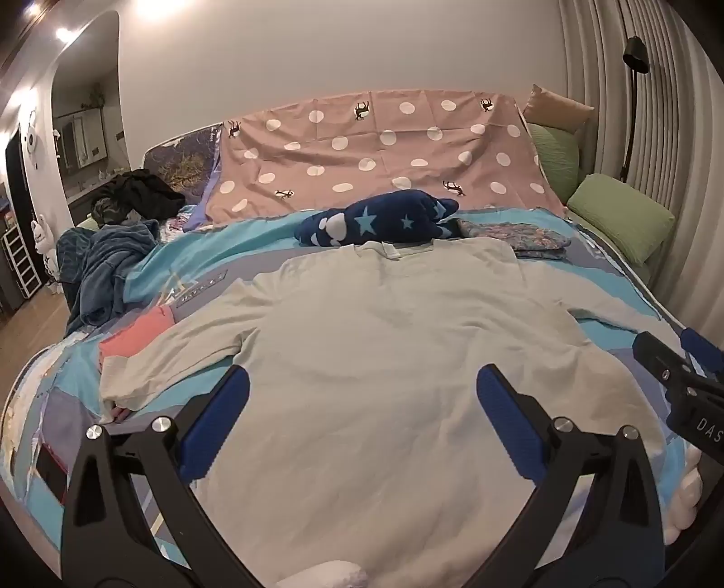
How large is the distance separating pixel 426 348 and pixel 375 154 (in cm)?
93.4

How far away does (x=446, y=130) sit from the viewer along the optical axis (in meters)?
1.017

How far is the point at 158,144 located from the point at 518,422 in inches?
70.97

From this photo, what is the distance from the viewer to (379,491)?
0.171m

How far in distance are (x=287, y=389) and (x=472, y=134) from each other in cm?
118.1

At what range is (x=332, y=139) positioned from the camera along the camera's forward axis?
1034mm

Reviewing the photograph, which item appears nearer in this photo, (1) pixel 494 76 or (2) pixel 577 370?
(2) pixel 577 370

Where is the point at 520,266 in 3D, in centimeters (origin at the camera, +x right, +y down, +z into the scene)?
(26.9, -3.5, 42.2)

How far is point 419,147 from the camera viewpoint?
3.358 ft

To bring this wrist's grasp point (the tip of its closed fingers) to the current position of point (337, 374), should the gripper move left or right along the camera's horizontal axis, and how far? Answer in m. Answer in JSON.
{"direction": "left", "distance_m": 0.025}

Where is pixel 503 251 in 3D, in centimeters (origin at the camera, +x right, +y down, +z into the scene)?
(24.5, -6.2, 43.9)

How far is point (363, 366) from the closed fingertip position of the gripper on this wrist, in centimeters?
15.9

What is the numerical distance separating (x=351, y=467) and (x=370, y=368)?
0.356 ft

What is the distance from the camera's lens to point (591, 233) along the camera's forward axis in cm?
70.7

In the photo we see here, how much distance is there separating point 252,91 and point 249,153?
37.2cm

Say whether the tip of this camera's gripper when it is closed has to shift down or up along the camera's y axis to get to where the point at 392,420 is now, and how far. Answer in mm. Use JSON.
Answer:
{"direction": "down", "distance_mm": 83}

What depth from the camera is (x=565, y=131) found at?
980mm

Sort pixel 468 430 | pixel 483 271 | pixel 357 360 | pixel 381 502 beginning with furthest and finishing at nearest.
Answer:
pixel 483 271 → pixel 357 360 → pixel 468 430 → pixel 381 502

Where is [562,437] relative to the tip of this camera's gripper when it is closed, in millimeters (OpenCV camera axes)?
(56, 7, -76)

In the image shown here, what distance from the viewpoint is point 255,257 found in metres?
0.561

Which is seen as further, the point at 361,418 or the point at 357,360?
the point at 357,360

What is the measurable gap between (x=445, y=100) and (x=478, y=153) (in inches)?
12.35

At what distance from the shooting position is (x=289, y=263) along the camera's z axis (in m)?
0.464

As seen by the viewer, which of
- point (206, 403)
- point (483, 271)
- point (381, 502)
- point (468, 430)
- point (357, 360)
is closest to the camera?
point (206, 403)

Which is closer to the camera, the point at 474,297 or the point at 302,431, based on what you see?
the point at 302,431

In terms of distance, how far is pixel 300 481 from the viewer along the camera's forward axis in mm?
179

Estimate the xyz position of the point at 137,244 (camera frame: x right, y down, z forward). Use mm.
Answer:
(-716, -133, 663)
